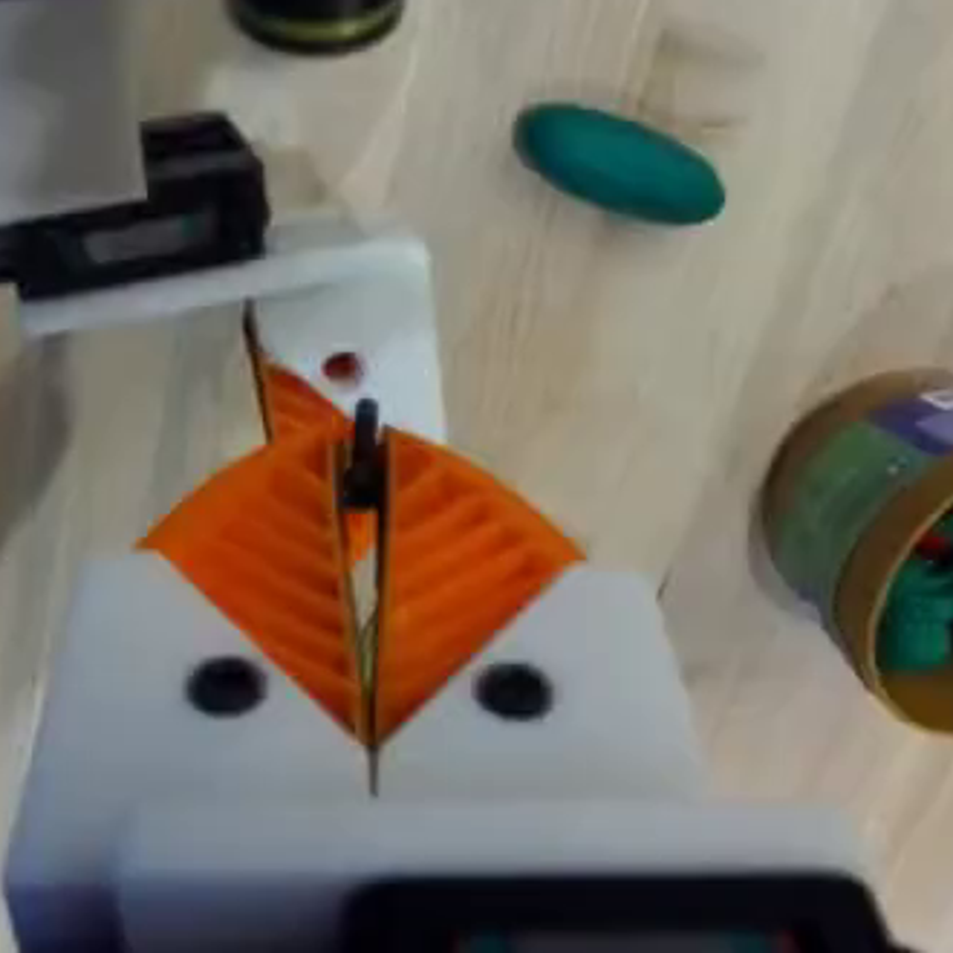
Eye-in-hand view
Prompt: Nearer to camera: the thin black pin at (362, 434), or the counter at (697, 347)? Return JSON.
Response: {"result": "thin black pin"}

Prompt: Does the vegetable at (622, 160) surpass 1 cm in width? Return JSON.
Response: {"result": true}

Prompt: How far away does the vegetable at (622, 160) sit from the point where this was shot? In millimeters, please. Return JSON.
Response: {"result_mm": 396}

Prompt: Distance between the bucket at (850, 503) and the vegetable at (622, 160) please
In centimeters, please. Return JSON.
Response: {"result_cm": 17.3}

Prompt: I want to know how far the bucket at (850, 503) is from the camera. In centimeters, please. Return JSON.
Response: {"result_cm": 43.5}

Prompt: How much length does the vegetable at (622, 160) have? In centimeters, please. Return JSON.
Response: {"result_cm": 8.9}

